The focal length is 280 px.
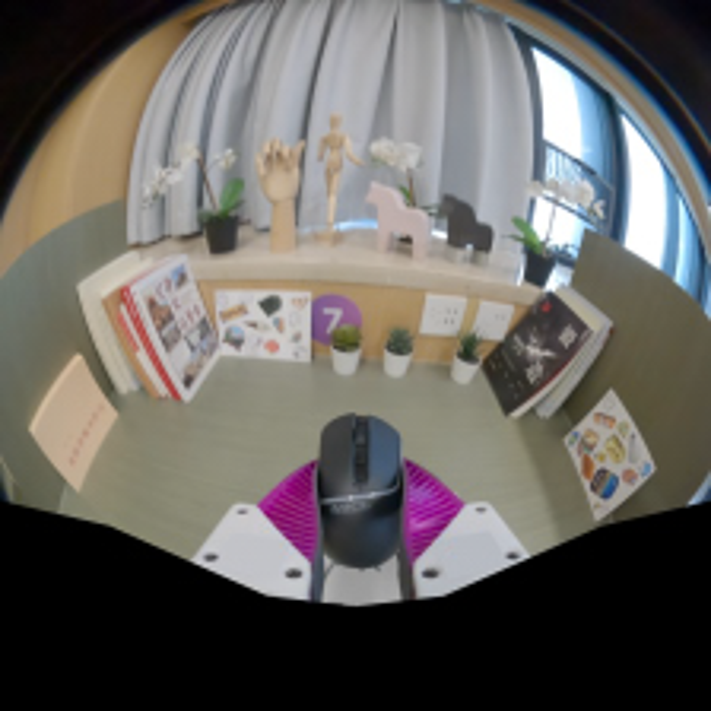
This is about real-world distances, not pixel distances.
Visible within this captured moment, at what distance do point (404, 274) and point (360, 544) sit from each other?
45.8 centimetres

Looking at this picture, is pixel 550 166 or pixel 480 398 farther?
pixel 550 166

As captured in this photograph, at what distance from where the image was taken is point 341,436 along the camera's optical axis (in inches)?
5.60

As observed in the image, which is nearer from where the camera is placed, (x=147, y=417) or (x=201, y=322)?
(x=147, y=417)

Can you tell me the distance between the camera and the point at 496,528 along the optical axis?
0.075 meters

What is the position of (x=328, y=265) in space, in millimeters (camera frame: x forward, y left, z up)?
(488, 50, 163)

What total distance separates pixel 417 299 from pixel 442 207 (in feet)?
0.680

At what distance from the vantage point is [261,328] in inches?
21.48

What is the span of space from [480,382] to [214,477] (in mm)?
543

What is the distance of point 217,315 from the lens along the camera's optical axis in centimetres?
53.2

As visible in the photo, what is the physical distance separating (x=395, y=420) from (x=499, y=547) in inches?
15.83

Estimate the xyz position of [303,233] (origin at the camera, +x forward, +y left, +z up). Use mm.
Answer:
(699, 144, 331)

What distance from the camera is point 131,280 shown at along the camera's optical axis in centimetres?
33.8

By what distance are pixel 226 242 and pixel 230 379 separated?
287mm

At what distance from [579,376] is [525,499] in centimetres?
26.8

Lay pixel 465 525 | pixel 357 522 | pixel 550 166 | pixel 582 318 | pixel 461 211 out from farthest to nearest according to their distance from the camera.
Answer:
pixel 550 166
pixel 461 211
pixel 582 318
pixel 357 522
pixel 465 525

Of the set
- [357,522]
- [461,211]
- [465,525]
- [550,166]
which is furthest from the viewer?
[550,166]

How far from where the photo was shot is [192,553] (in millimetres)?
231

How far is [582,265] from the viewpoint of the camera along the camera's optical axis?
423 mm

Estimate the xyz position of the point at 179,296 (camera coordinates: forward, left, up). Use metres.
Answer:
(0.437, 0.332, 0.109)

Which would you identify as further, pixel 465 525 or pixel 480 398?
pixel 480 398

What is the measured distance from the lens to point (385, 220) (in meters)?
0.520

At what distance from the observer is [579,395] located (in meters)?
0.444
